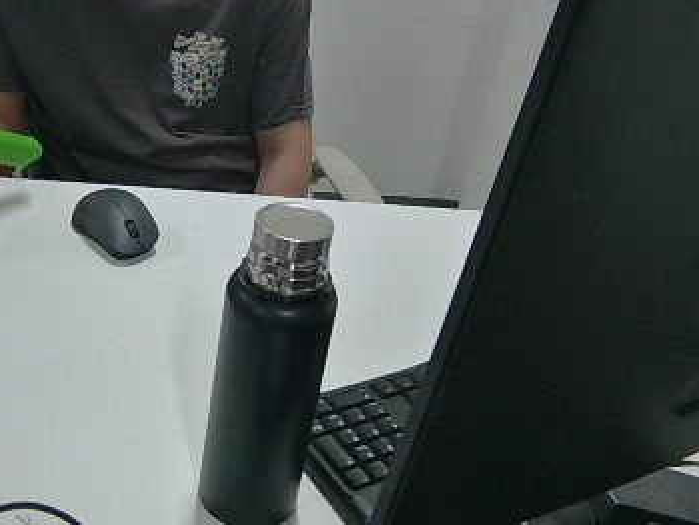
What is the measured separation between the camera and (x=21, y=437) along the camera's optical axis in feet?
2.176

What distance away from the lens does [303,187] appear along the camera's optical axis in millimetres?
1277

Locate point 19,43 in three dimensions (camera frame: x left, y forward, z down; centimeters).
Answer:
(42.1, 114.4, -28.0)

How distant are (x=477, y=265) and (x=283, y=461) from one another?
29.4 centimetres

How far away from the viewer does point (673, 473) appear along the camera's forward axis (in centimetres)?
69.9

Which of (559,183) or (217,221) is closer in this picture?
(559,183)

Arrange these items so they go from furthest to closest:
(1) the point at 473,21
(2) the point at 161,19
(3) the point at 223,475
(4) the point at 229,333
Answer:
(1) the point at 473,21 → (2) the point at 161,19 → (3) the point at 223,475 → (4) the point at 229,333

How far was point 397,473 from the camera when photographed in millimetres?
433

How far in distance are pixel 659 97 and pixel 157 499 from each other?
0.447 metres

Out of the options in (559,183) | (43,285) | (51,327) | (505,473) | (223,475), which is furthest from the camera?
(43,285)

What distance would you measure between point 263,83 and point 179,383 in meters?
0.584

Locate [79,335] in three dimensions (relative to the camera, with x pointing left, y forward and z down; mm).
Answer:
(230, 776, 62)

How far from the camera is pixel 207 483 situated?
0.634 meters

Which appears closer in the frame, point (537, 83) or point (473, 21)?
point (537, 83)

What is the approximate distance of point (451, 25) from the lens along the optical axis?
7.627 ft

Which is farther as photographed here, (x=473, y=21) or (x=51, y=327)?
(x=473, y=21)

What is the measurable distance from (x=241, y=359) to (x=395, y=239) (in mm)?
477

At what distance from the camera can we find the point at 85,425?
68.6 centimetres

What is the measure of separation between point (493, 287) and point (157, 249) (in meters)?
0.598

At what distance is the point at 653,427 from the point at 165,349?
0.415 metres

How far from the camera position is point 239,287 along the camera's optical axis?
0.562 meters

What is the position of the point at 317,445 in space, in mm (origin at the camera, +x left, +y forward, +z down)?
(25, 696, 137)

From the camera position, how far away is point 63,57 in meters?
1.155
